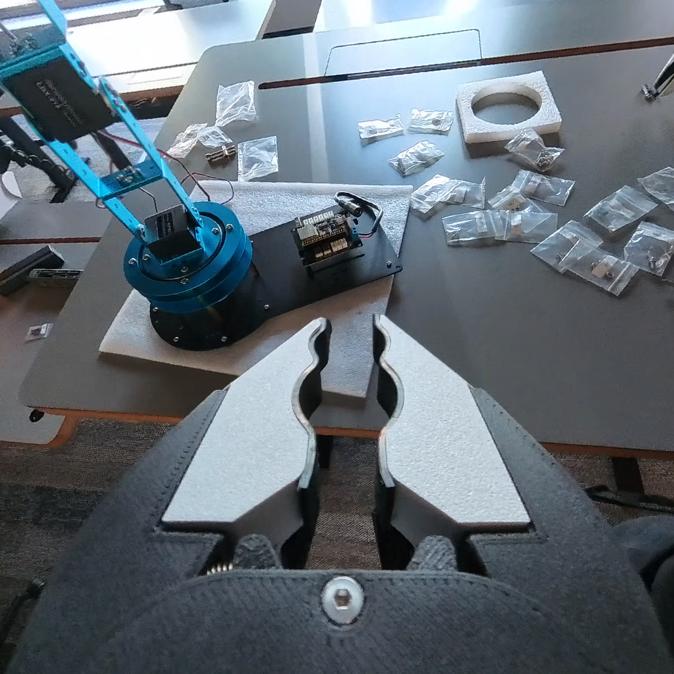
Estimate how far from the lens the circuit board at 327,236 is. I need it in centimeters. Maybe 38.5 centimeters.
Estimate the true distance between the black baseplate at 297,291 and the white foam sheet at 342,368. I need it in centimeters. Roughly 10.7 centimeters in a straight line.
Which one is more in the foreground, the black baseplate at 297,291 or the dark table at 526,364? The dark table.
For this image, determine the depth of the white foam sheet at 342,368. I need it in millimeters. Around 348 millimeters.
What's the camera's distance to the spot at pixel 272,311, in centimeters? I'd say 38.8 centimeters.
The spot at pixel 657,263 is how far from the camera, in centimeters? Close to 33.9 centimeters.
